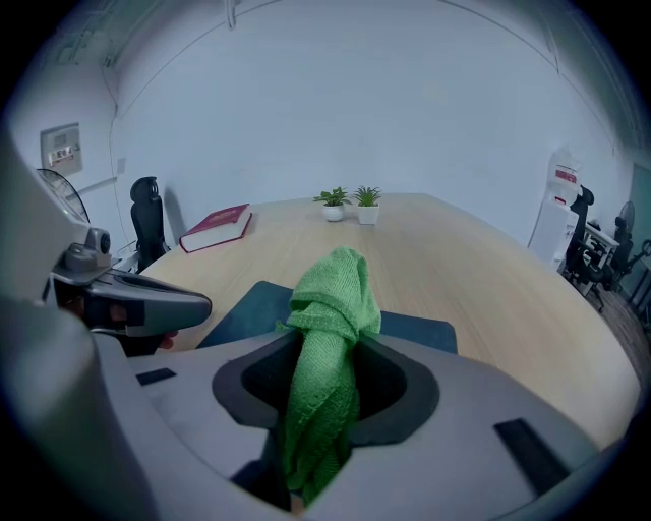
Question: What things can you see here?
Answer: I can see a green cloth, a dark blue mat, a red and white book, two potted plants, a wooden table, office chairs and a water dispenser.

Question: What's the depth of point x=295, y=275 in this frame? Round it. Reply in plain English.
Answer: The distance between the lens and point x=295, y=275 is 22 cm.

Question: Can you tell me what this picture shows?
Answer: A gripper holds a green cloth over a light wooden table in a white-walled room, with a book and two small potted plants further back.

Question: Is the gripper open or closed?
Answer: Closed on a green cloth.

